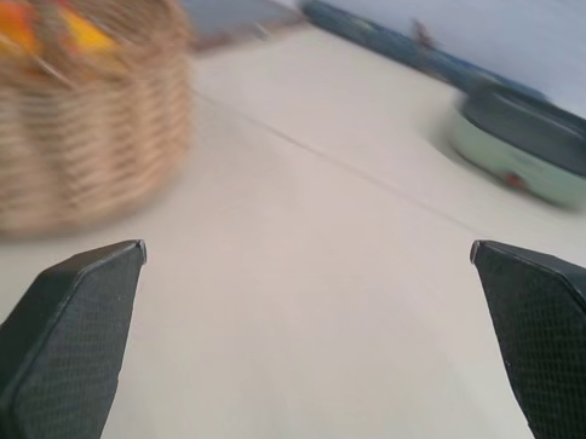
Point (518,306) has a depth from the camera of 0.086 meters.
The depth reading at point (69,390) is 0.066 meters.
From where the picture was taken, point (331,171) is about 0.401 meters away.
